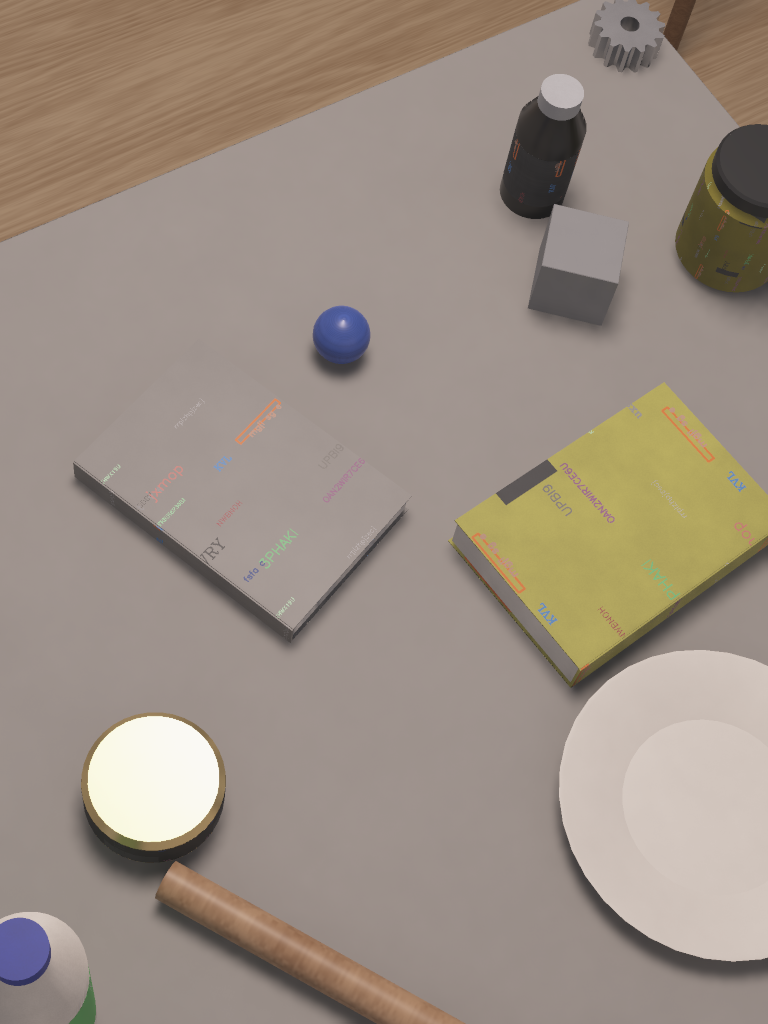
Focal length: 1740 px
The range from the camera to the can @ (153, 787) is 102 cm.
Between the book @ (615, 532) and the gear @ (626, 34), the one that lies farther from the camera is the gear.
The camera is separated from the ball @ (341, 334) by 118 cm.
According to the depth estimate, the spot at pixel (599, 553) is 113 cm from the camera.
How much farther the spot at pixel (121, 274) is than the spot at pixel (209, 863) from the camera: 18 cm.
